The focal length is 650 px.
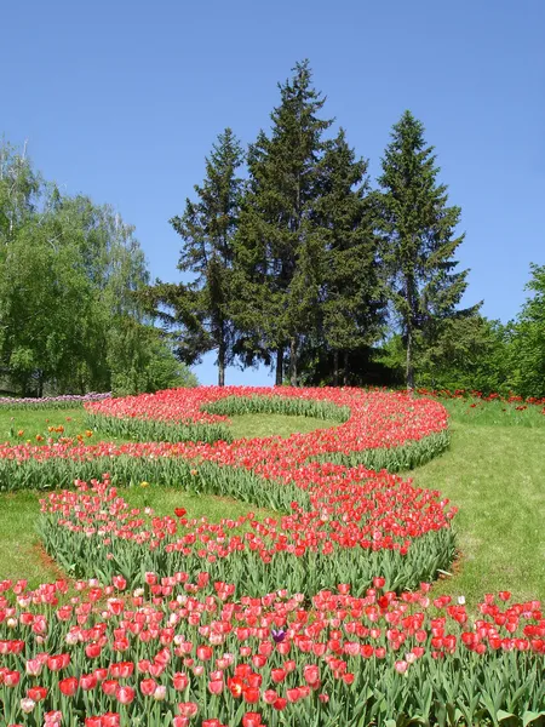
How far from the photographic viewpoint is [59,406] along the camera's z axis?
22.5 metres

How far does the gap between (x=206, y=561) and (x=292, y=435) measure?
21.6 ft

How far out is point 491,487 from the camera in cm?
1091

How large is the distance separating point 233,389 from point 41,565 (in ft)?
43.6

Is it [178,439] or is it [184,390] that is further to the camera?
[184,390]

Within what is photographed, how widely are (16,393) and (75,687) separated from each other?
43161 mm

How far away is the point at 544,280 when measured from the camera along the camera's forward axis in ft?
123

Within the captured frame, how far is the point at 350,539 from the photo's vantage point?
621cm

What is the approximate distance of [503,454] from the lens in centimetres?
1298

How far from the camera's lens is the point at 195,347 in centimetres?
3116

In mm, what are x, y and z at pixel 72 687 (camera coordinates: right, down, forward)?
(-993, 1605, 3217)

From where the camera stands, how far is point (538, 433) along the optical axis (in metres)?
15.4

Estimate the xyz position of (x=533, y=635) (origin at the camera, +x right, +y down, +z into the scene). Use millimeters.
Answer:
(1649, 1718, 4102)

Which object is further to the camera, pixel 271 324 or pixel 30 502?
pixel 271 324

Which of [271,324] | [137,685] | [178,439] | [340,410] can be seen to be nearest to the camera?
[137,685]

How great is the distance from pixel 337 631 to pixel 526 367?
35346 mm

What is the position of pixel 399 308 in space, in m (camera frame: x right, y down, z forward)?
(5.62, -2.45, 28.84)

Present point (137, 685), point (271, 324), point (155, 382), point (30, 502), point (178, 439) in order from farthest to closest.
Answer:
1. point (155, 382)
2. point (271, 324)
3. point (178, 439)
4. point (30, 502)
5. point (137, 685)

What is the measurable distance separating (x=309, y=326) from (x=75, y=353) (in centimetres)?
1694

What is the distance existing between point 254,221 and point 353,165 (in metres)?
6.27

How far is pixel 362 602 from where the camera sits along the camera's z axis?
477 cm

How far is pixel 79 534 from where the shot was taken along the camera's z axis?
6.55 meters

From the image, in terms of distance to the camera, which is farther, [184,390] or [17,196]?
[17,196]
